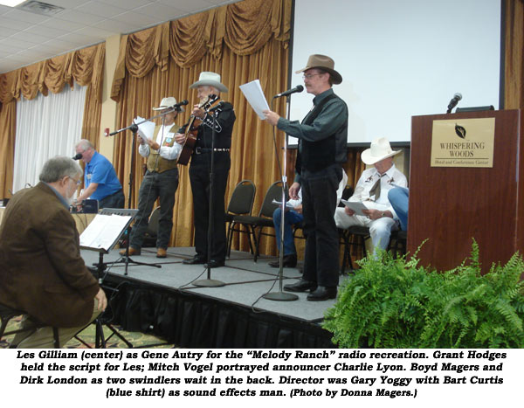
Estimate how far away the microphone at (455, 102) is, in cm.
270.9
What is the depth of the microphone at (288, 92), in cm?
286.1
